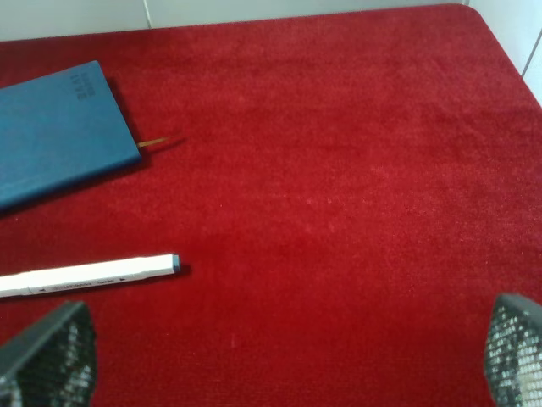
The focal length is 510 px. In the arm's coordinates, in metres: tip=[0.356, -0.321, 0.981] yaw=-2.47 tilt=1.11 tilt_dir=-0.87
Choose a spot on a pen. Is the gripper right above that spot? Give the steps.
Pen: at (52, 280)
Where the gripper would land: below the picture
Gap right in the picture ≈ -0.187 m
Gap up in the picture ≈ 0.167 m
Picture right, in the arm's axes = (cos(yaw), sin(yaw)) = (cos(-2.47), sin(-2.47)) = (-0.783, -0.622)
Picture up, in the arm's axes = (-sin(yaw), cos(yaw)) = (0.622, -0.783)
Move = gap right · picture right + gap up · picture up = -0.187 · (-0.783, -0.622) + 0.167 · (0.622, -0.783) = (0.250, -0.014) m
Target = tip + move = (0.356, -0.321) + (0.250, -0.014) = (0.606, -0.335) m
Length of the move = √(0.250² + (-0.014)²) = 0.250 m
Lined up (within 0.02 m)? 0.250 ≥ 0.02, so no
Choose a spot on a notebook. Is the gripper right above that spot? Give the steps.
Notebook: at (64, 133)
Where the gripper would land: below the picture
Gap right in the picture ≈ -0.217 m
Gap up in the picture ≈ 0.332 m
Picture right, in the arm's axes = (cos(yaw), sin(yaw)) = (cos(-2.47), sin(-2.47)) = (-0.783, -0.622)
Picture up, in the arm's axes = (-sin(yaw), cos(yaw)) = (0.622, -0.783)
Move = gap right · picture right + gap up · picture up = -0.217 · (-0.783, -0.622) + 0.332 · (0.622, -0.783) = (0.376, -0.125) m
Target = tip + move = (0.356, -0.321) + (0.376, -0.125) = (0.732, -0.446) m
Length of the move = √(0.376² + (-0.125)²) = 0.396 m
Lined up (within 0.02 m)? 0.396 ≥ 0.02, so no
